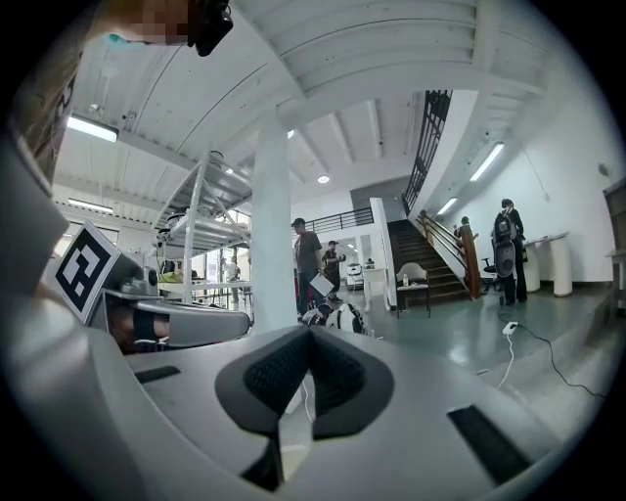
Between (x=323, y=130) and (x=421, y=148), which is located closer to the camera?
(x=421, y=148)

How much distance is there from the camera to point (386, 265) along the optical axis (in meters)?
2.242

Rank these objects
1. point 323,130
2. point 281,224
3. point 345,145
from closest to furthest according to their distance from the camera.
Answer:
point 281,224 < point 323,130 < point 345,145

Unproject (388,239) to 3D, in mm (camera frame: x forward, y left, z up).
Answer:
(2261, -1263, 184)

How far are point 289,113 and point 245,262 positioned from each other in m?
5.927

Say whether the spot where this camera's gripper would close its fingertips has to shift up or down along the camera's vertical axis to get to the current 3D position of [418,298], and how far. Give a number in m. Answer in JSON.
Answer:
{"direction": "down", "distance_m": 0.715}

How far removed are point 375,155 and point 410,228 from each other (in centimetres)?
331.8

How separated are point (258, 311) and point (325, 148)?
5639 mm

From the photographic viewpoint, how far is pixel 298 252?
2192 millimetres

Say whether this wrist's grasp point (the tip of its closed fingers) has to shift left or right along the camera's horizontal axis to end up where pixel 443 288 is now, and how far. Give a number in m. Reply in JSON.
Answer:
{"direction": "right", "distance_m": 2.193}

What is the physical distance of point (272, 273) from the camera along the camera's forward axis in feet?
3.009

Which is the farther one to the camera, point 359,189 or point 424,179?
point 359,189

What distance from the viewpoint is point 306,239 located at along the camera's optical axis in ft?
7.037

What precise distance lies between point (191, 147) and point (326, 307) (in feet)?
8.443

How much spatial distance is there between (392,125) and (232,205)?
5.462 metres

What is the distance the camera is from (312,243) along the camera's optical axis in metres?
2.126

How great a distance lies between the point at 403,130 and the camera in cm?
373.6

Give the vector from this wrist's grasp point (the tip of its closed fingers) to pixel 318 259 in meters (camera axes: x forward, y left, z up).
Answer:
(2.024, -0.105, -0.082)

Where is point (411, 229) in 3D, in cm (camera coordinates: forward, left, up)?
(399.7, -303.5, 64.1)

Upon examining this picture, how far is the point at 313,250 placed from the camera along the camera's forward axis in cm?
212.3

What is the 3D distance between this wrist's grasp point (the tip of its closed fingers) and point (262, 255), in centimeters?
87.2

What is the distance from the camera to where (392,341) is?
1.152 metres

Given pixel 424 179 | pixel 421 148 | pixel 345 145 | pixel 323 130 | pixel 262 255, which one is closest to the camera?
pixel 262 255

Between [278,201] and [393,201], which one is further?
[393,201]

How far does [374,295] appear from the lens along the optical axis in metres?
3.254

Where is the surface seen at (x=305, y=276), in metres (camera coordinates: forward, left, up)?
(2.120, 0.086, -0.376)

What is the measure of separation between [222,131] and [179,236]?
1.321m
